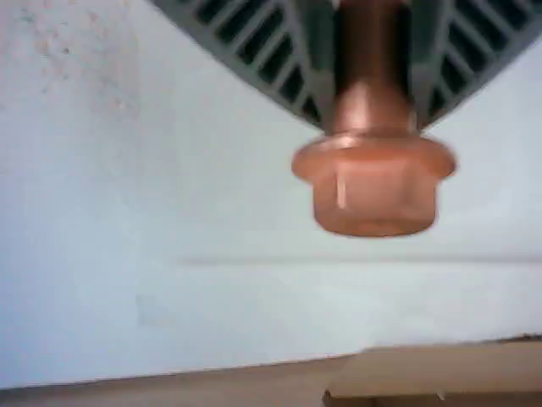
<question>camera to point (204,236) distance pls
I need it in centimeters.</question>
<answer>26.5 centimetres</answer>
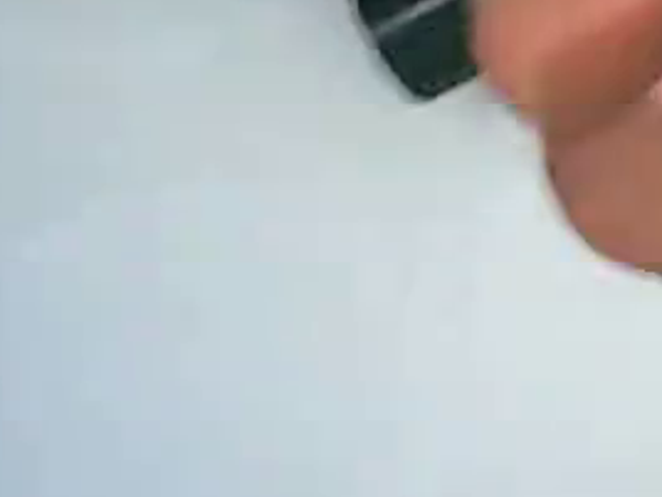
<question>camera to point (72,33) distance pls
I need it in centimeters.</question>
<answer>29.5 centimetres</answer>
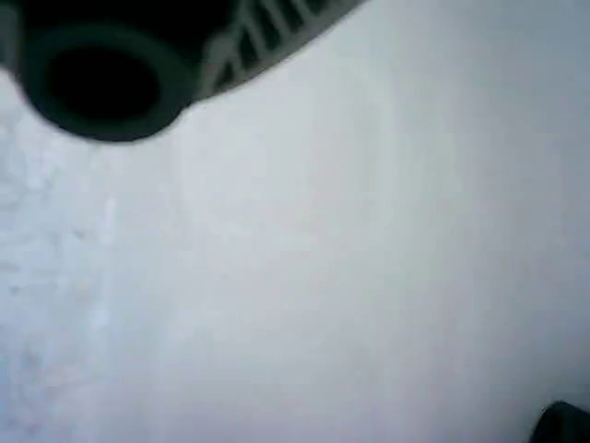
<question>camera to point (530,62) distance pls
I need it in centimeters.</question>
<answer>20.2 centimetres</answer>
